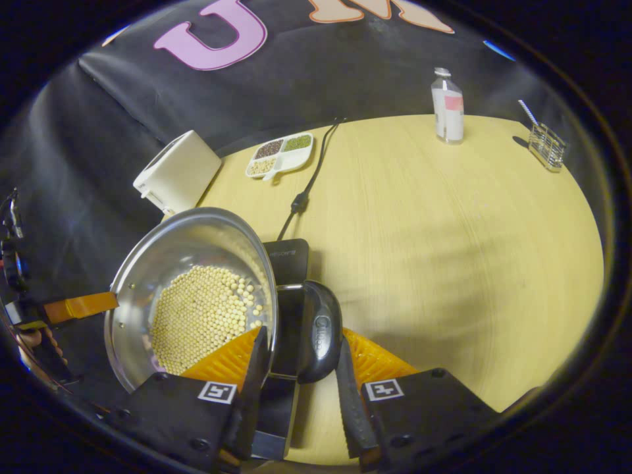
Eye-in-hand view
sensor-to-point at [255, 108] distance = 508 millimetres.
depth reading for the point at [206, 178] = 515 millimetres.
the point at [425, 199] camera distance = 281 millimetres.
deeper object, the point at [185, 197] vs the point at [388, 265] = The point at [185, 197].
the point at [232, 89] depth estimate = 432 millimetres.
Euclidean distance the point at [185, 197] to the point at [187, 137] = 197 millimetres.
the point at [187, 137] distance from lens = 439 millimetres.
